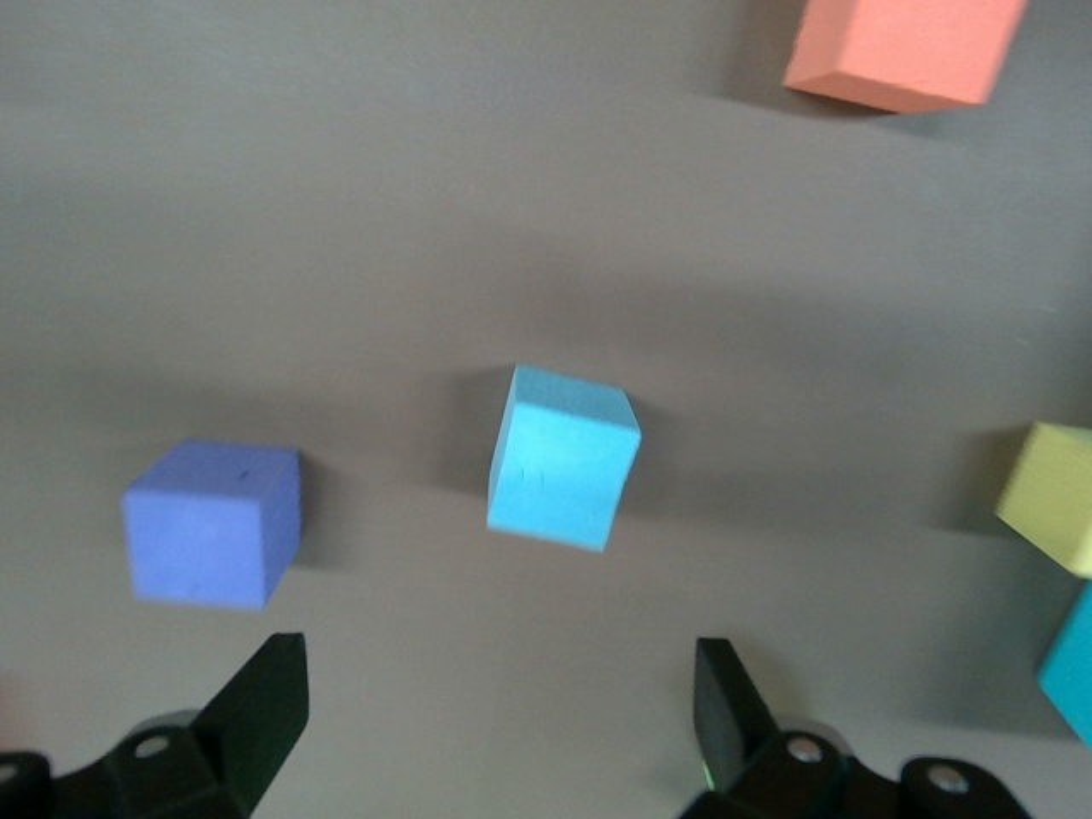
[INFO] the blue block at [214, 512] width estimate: 0.083 m
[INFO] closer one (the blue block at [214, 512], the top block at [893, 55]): the top block
